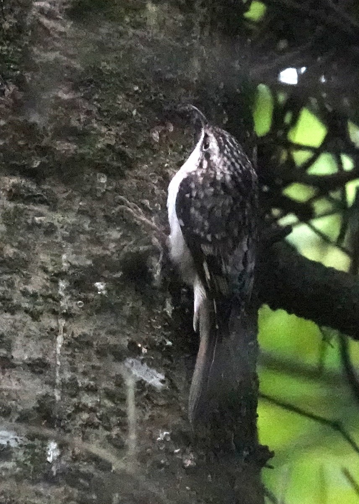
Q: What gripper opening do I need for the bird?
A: approx. 3.4 centimetres
